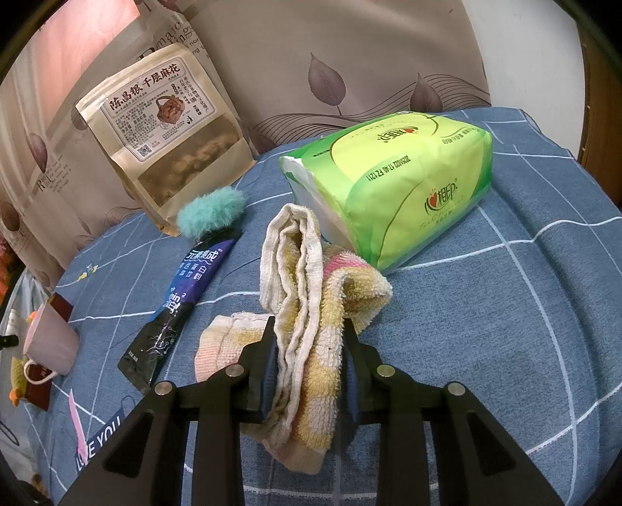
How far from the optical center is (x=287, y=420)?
7.3 centimetres

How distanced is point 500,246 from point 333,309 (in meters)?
0.136

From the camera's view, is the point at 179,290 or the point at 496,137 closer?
the point at 179,290

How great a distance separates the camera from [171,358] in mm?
144

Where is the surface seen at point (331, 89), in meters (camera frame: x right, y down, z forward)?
(0.033, -0.256, 0.284)

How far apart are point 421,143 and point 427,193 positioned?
0.099 feet

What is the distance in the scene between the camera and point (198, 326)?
0.159 metres

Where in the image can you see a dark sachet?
(179, 304)

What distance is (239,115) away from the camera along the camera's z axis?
0.958ft

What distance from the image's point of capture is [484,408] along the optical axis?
4.9 cm

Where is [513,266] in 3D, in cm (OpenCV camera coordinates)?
(13.8, 0.1, 11.8)

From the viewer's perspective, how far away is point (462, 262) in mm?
134

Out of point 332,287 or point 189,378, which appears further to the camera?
point 189,378

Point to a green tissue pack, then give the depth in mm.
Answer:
[400,183], 102 mm

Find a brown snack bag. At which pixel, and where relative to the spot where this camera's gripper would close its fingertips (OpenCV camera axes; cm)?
(167, 129), offset (-16.0, -18.8, 7.3)

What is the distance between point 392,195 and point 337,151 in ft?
0.127

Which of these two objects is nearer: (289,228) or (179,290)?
(289,228)

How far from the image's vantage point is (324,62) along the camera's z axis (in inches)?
9.84

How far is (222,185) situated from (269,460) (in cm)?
28.5

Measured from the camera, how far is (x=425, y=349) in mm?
110
